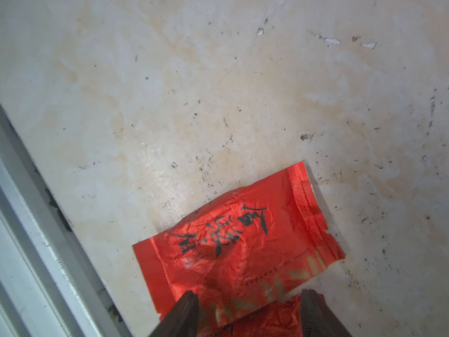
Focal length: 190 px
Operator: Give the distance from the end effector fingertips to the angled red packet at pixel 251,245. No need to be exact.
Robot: about 2 centimeters
